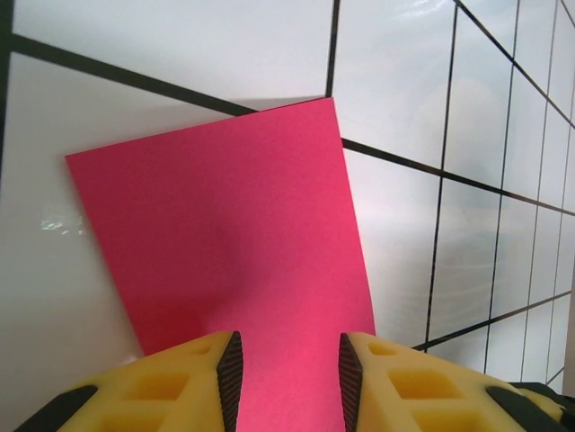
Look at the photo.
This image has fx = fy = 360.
**depth from camera for point 448,134
(in cm) Answer in JSON.**
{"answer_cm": 20.7}

**Give me the depth of point 499,305. (in cm) Answer in JSON.**
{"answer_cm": 28.5}

**Find the depth of point 293,395. (in cm) Answer in JSON.**
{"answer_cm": 13.5}

